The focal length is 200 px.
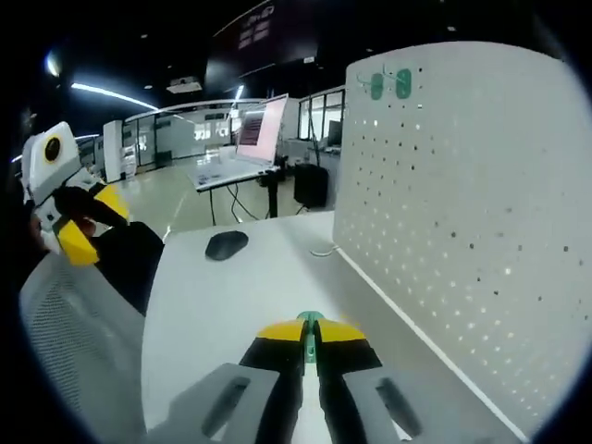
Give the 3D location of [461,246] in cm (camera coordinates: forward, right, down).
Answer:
(16.0, 16.3, 2.0)

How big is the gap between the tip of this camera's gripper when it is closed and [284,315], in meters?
0.152

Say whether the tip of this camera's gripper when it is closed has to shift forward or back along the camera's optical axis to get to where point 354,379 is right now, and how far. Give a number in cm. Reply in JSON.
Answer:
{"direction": "back", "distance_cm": 7.9}

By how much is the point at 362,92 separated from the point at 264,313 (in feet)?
1.210

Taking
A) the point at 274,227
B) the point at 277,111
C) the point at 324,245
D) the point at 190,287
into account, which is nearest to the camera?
the point at 190,287

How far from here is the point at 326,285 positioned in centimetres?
31.6

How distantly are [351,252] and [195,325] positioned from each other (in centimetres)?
29.4

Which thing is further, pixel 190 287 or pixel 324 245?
pixel 324 245

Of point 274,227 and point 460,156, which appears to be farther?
point 274,227

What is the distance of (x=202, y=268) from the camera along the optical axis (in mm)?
327

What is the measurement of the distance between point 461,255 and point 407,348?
14.1 centimetres

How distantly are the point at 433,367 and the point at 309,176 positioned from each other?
8.075 feet

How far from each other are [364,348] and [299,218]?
1.593ft

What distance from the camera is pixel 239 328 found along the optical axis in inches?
8.94

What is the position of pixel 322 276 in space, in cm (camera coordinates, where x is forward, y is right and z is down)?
(33.7, 2.6, 8.5)

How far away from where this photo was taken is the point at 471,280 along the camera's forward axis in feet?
0.487

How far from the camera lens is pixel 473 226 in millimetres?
145

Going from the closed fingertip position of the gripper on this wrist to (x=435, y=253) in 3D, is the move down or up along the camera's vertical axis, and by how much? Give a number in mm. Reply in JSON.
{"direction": "up", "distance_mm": 25}

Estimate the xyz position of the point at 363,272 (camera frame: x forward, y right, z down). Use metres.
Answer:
(0.342, 0.101, 0.081)

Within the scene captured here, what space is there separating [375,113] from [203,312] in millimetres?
388

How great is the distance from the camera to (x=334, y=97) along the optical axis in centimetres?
418.4

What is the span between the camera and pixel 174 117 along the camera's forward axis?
4077 mm

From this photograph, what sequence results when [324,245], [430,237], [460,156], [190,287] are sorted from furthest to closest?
[324,245]
[190,287]
[430,237]
[460,156]

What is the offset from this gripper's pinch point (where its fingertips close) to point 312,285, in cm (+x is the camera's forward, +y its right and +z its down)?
(18.7, -0.4, 4.0)

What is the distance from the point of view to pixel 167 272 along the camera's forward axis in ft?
0.987

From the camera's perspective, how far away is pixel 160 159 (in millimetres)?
4450
